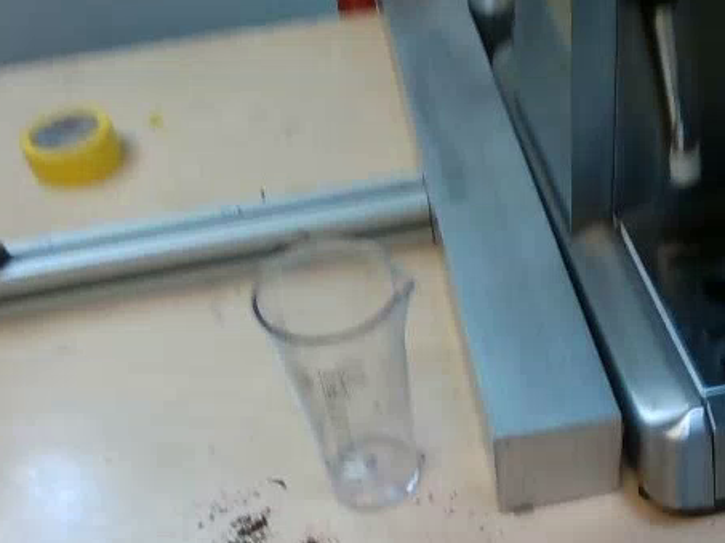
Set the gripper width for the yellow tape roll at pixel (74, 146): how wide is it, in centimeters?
5.4 cm
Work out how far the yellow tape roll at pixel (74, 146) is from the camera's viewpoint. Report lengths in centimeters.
59.0 cm
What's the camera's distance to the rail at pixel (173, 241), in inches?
19.9 in
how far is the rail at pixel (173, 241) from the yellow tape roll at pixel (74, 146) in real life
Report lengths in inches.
5.4 in
